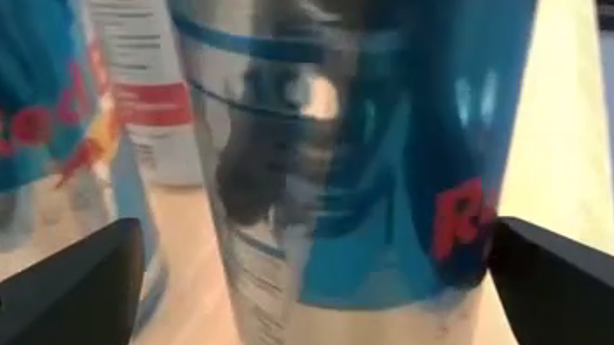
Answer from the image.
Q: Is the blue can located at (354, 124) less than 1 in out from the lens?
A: No.
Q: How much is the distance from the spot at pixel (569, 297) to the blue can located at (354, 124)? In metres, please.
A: 0.043 m or so.
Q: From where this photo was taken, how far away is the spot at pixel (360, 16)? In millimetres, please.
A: It's about 63 mm away.
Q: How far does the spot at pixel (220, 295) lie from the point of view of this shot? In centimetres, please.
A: Close to 16.8 cm.
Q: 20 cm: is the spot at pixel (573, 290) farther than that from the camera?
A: No.
